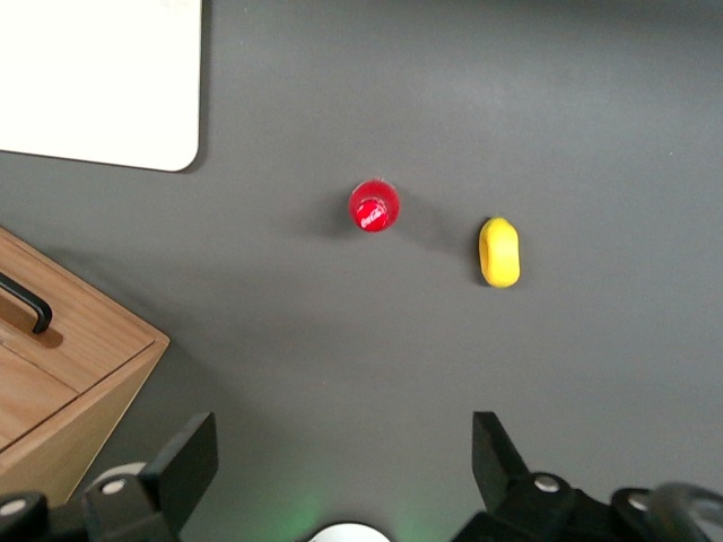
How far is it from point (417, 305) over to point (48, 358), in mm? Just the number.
417
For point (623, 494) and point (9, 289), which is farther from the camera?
point (9, 289)
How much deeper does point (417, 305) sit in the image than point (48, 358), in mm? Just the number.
133
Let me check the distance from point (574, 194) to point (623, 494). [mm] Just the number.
506
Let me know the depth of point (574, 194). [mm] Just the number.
533
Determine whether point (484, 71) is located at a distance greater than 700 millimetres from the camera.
No.
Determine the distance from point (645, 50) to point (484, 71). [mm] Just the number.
184
